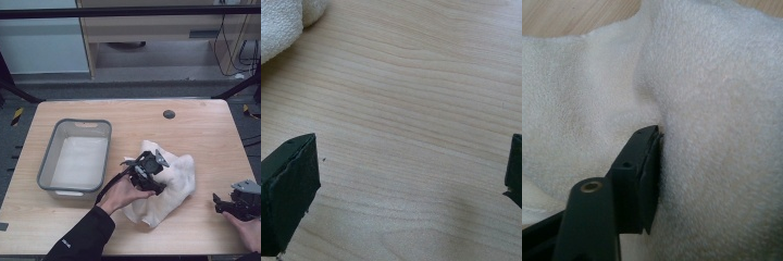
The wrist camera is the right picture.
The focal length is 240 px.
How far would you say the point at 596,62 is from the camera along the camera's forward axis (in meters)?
0.18

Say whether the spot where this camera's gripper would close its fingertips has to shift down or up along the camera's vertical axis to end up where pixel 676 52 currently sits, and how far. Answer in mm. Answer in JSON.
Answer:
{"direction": "up", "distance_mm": 39}

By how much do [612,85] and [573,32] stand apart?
101 millimetres

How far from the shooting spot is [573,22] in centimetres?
23.6

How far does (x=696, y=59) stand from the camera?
0.09 m

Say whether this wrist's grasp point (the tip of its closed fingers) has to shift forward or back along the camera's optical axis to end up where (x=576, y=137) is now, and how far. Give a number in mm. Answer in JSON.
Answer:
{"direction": "forward", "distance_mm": 46}

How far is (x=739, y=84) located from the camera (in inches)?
3.20

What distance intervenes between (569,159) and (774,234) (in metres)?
0.12

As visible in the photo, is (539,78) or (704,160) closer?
(704,160)

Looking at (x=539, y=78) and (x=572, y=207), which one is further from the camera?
(x=539, y=78)

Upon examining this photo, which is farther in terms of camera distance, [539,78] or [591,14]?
[591,14]

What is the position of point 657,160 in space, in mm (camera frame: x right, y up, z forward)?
(2, -12, 93)

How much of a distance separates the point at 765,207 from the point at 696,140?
0.105 ft

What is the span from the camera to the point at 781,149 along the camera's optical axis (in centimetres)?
7.5

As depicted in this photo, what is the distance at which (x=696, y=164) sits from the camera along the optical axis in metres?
0.08

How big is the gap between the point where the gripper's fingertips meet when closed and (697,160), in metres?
0.03

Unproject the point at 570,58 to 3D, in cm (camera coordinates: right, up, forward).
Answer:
(-5.7, 5.2, 18.0)

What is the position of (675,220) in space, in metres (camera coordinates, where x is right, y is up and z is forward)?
(0.009, -0.033, 0.086)

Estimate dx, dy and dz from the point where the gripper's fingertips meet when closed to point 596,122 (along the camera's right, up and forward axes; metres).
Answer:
(-0.063, 0.013, 0.049)

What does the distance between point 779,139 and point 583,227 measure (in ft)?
0.21

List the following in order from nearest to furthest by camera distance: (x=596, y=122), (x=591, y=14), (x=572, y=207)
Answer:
(x=572, y=207) → (x=596, y=122) → (x=591, y=14)

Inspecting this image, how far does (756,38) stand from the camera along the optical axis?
85 mm

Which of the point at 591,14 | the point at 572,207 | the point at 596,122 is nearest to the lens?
the point at 572,207

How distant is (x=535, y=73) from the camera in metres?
0.16

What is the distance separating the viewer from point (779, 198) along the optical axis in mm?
73

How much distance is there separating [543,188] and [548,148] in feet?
0.09
